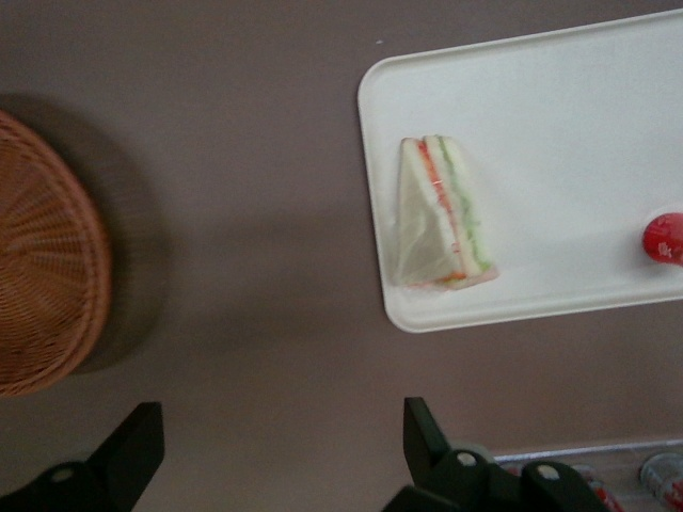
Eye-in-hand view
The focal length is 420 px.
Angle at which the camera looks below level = 76 deg
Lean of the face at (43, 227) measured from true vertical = 86 deg
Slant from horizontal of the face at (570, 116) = 1 deg
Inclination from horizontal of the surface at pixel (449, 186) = 47 deg
